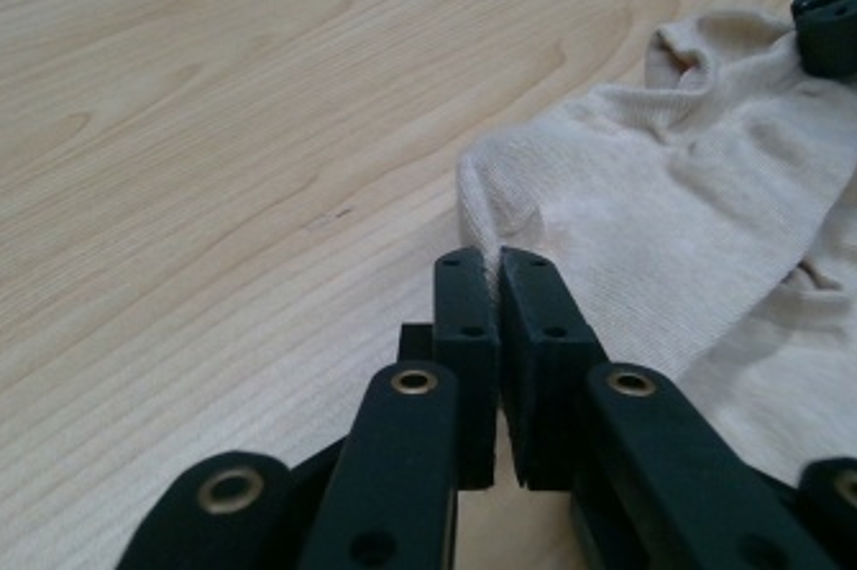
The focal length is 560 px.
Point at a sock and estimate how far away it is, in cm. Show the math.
Pixel: (666, 182)
Opposite edges: (579, 101), (795, 264)
Span in pixels = √((795 − 579)² + (264 − 101)²) = 271 px
Actual span ≈ 7.6 cm
Depth = focal length × actual span ÷ span in pixels = 560 × 7.6 ÷ 271 = 15.7 cm
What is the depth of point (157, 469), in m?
0.139
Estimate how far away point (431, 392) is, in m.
0.070
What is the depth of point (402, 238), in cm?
18.3
